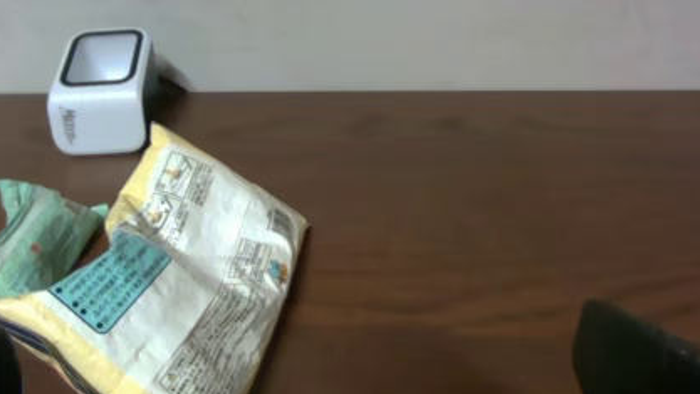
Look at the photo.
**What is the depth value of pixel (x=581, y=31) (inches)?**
It's roughly 22.1 in from the lens.

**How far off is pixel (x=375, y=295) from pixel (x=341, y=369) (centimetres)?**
I get 5.9 cm.

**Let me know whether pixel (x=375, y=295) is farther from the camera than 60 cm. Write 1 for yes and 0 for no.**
0

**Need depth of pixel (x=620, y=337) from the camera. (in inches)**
Its depth is about 3.5 in.

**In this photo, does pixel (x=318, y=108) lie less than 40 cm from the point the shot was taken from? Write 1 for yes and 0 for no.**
0

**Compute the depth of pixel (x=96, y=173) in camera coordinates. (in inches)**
It's about 18.1 in away.

